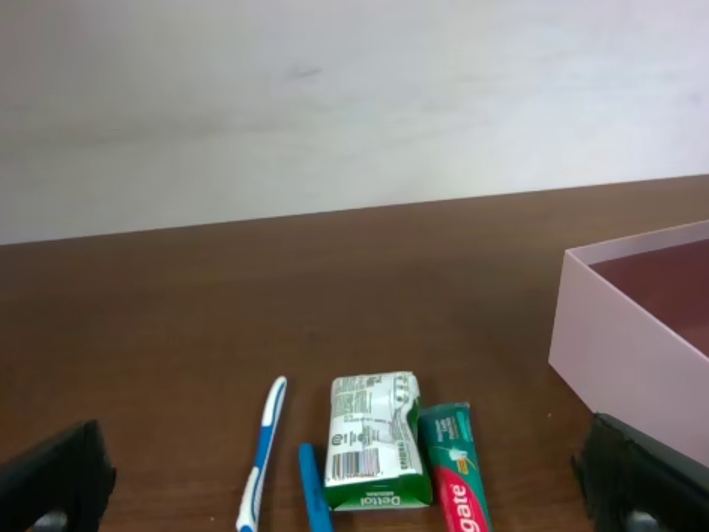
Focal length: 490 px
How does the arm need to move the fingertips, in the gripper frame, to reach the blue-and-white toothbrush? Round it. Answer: 5 cm to the left; 16 cm down; 10 cm forward
